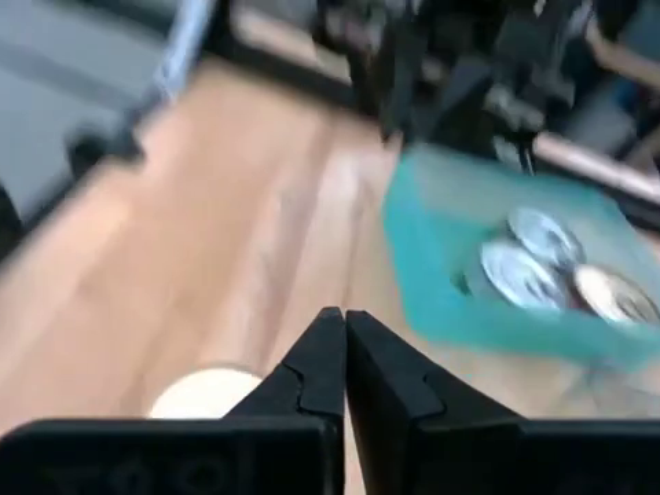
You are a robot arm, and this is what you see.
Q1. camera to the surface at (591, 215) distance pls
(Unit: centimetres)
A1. 51.8

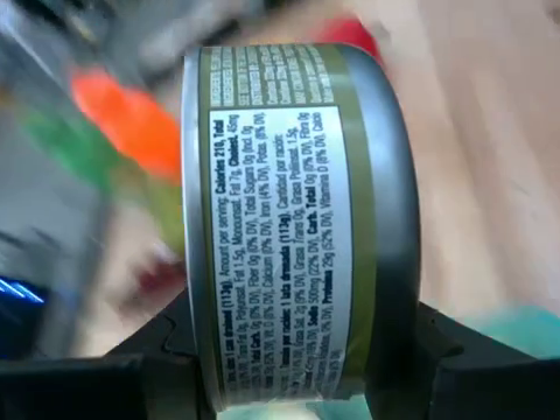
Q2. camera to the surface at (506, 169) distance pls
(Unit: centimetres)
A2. 31.3

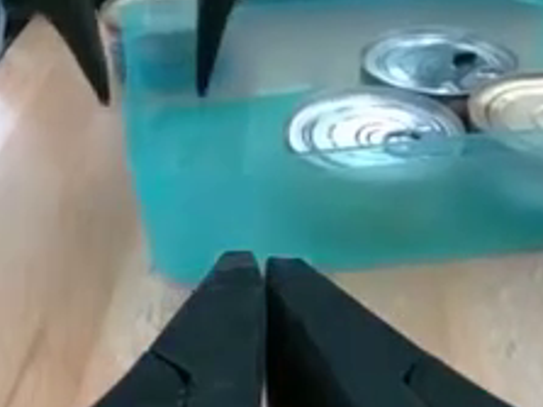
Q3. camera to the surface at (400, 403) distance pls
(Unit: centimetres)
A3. 6.8

